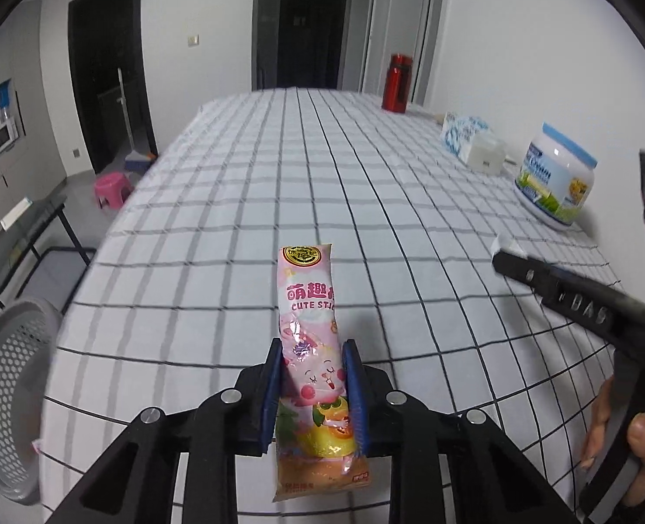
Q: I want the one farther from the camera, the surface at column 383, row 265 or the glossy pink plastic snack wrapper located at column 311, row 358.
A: the surface at column 383, row 265
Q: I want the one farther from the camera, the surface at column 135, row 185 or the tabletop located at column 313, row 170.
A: the surface at column 135, row 185
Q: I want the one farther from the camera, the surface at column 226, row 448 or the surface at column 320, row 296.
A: the surface at column 320, row 296
